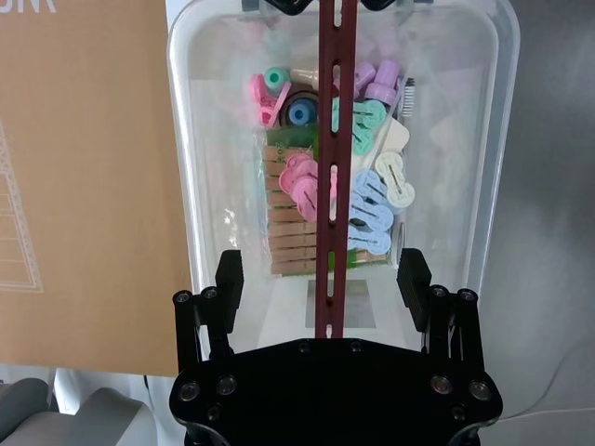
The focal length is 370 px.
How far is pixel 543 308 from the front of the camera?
1.017 metres

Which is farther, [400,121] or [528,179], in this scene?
[528,179]

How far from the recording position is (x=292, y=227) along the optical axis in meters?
0.370

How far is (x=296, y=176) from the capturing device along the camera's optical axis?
0.329 metres

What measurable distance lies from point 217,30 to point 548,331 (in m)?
1.194

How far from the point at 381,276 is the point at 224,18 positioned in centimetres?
28.7

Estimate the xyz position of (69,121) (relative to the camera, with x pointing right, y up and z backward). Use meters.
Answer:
(-0.266, 0.120, -0.424)

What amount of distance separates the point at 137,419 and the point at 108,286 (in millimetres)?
240

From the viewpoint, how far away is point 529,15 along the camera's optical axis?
818 mm

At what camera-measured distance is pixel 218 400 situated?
105mm

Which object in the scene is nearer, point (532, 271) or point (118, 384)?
point (118, 384)

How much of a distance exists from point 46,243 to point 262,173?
0.330 metres

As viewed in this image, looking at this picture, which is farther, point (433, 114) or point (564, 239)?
point (564, 239)

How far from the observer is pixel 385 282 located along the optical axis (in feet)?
1.280

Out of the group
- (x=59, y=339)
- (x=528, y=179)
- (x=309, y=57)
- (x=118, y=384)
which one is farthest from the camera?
(x=528, y=179)

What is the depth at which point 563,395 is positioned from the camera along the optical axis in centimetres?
108.5

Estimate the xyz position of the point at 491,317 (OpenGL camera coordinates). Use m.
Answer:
(0.566, -0.271, -1.048)

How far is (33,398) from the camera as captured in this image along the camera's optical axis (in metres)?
0.619

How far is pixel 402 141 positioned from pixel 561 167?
0.799 m

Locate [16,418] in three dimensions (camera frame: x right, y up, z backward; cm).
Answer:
(-45.7, -31.9, -59.2)

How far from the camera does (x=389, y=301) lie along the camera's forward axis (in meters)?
0.359

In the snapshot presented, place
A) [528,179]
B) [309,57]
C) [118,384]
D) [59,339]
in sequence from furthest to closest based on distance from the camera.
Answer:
1. [528,179]
2. [118,384]
3. [59,339]
4. [309,57]

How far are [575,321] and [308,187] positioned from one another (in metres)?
1.082
